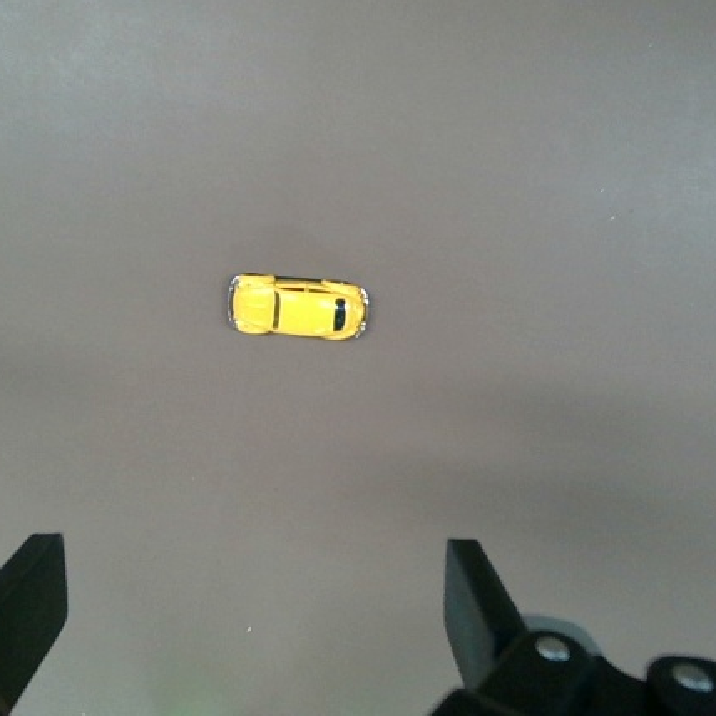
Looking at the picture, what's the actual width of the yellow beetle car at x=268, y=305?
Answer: roughly 4.5 centimeters
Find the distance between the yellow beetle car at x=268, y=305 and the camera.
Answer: roughly 50.8 centimeters
